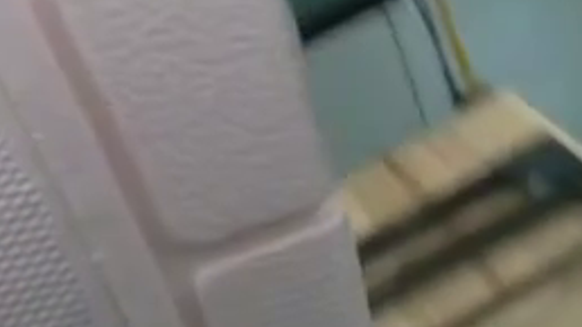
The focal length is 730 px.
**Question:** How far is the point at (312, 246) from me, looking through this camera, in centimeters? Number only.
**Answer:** 6.3

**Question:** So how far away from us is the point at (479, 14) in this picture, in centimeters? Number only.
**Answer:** 260.2

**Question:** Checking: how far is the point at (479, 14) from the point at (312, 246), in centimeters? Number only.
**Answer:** 265.4

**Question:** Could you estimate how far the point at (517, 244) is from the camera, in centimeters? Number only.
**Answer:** 66.2

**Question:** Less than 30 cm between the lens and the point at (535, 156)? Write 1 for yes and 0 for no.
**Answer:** 0

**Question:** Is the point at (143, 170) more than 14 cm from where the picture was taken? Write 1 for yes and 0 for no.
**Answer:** 0

